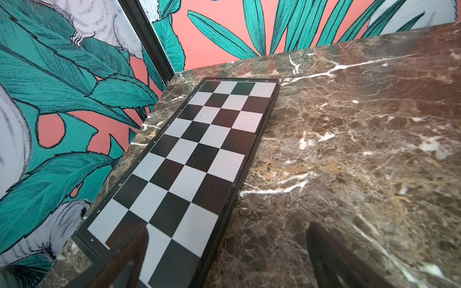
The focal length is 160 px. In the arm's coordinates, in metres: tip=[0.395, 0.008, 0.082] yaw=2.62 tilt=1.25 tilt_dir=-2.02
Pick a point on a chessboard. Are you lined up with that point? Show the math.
Chessboard: pixel (176, 192)
Where the gripper would land if lowered vertically: (245, 257)
Error right in the picture ≈ -0.066 m
Error up in the picture ≈ 0.053 m
Picture right, in the arm's axes = (cos(yaw), sin(yaw)) = (cos(2.62), sin(2.62)) = (-0.867, 0.498)
Picture up, in the arm's axes = (-sin(yaw), cos(yaw)) = (-0.498, -0.867)
Move = error right × picture right + error up × picture up = -0.066 × (-0.867, 0.498) + 0.053 × (-0.498, -0.867) = (0.031, -0.079) m
Goal = tip + move = (0.395, 0.008) + (0.031, -0.079) = (0.426, -0.071) m
Length of the move = √(0.031² + (-0.079)²) = 0.085 m
Lined up (within 0.02 m)? 0.085 ≥ 0.02, so no
